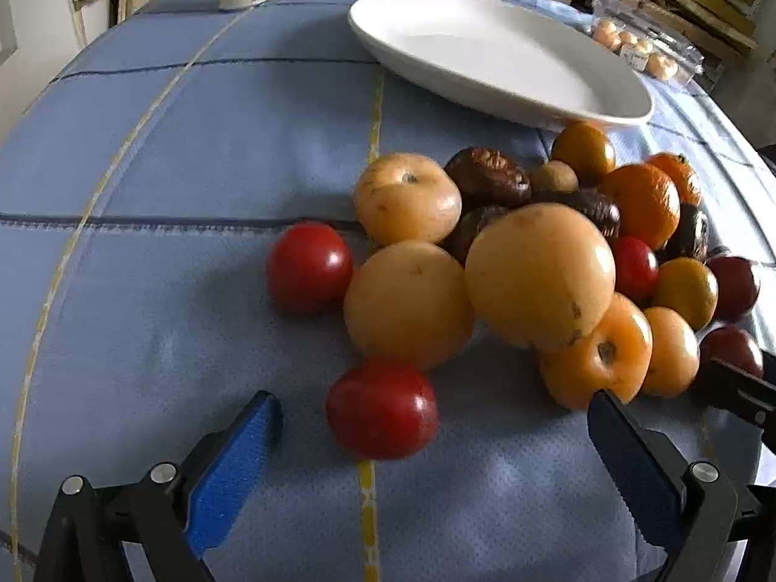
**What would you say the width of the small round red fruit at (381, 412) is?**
The small round red fruit at (381, 412) is roughly 3.1 cm across.

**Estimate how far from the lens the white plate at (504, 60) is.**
The distance from the camera to the white plate at (504, 60) is 28.3 cm.

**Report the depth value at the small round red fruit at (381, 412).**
Seen from the camera, the small round red fruit at (381, 412) lies at a depth of 9.6 cm.

